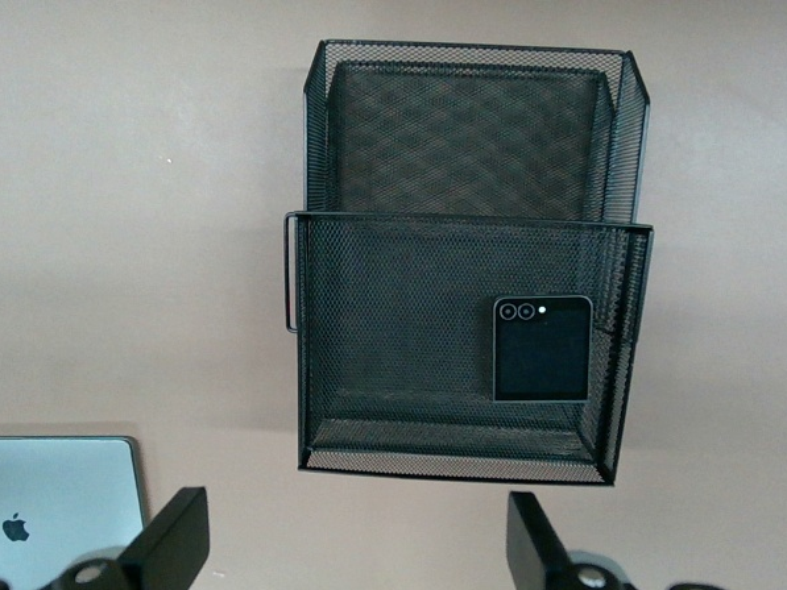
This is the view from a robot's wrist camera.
- left-right and up-down from the gripper axis to the square black phone (centimeters; use signs: + is right and up): (+12.0, +2.4)
- the square black phone approach depth from fingertips (centimeters): 21.5
